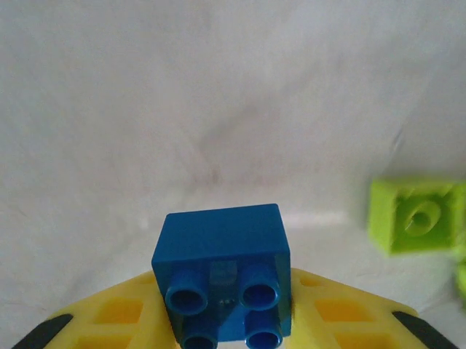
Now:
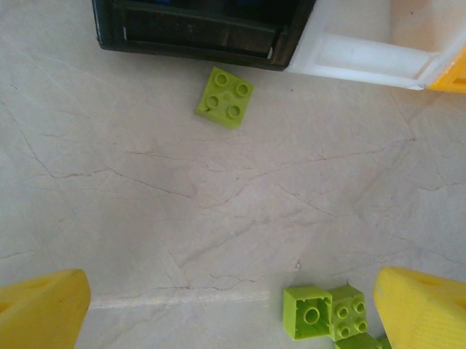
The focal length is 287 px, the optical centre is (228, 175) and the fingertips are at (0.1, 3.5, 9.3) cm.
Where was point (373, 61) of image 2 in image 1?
out of view
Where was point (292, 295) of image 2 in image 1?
[385, 191]
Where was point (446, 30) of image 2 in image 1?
out of view
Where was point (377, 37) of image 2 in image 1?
out of view
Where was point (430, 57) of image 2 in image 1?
out of view
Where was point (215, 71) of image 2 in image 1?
out of view
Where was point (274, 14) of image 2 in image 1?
out of view
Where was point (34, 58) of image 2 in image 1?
out of view
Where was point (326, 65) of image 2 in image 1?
out of view
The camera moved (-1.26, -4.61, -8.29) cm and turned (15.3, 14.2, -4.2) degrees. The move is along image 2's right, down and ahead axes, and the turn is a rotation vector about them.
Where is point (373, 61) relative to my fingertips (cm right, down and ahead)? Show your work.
Match in image 1: out of view, so can't triangulate
Depth ≈ 20.1 cm
Right of the camera ≈ 10.3 cm
Down from the camera ≈ -8.1 cm
Offset = (right, down, depth) - fingertips = (10.3, -8.1, 20.1) - (0.1, 3.5, 9.3) = (10.2, -11.6, 10.8) cm
Between the fingers? no
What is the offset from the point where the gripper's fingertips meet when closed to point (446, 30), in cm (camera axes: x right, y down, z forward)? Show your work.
Match in image 1: out of view, so can't triangulate
Depth ≈ 20.1 cm
Right of the camera ≈ 15.5 cm
Down from the camera ≈ -10.3 cm
Offset = (right, down, depth) - fingertips = (15.5, -10.3, 20.1) - (0.1, 3.5, 9.3) = (15.4, -13.8, 10.8) cm
Between the fingers? no
